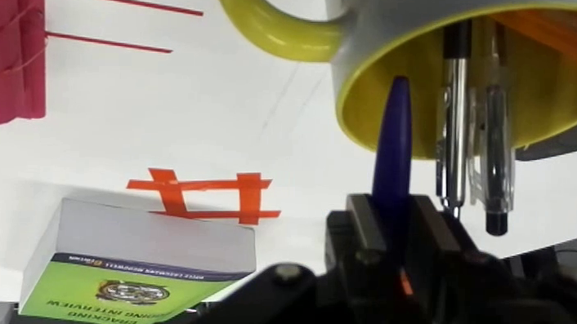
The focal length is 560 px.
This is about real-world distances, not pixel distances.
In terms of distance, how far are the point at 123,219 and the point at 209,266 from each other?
8.6 centimetres

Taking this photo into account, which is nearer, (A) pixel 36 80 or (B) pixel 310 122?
(A) pixel 36 80

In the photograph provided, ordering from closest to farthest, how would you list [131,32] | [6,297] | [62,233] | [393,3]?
1. [393,3]
2. [131,32]
3. [62,233]
4. [6,297]

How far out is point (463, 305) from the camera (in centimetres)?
11.3

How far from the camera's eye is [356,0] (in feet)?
0.51

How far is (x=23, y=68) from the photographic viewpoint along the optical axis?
0.28m

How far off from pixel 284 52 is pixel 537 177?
1.160ft

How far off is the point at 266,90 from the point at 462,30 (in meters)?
0.17

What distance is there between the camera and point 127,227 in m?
0.47

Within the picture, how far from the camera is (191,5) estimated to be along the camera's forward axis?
0.26 metres

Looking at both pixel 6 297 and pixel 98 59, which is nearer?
pixel 98 59

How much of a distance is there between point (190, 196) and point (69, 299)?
0.684 feet

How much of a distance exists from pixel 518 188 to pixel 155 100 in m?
0.30

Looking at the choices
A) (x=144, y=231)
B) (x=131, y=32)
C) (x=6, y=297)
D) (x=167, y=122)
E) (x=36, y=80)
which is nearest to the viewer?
(x=131, y=32)

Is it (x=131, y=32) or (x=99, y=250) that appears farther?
(x=99, y=250)

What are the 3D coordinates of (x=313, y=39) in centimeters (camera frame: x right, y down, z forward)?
(0.7, -3.4, 15.3)

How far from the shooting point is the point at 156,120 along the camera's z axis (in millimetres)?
349

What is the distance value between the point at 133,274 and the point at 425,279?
39.1 centimetres

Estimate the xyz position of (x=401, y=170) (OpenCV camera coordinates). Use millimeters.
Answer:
(32, 2, 160)

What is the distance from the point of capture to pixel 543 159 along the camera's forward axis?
419mm

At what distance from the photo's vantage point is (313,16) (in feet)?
0.88

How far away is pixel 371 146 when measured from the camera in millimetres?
186

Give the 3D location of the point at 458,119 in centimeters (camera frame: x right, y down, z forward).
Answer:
(5.1, -1.3, 17.1)
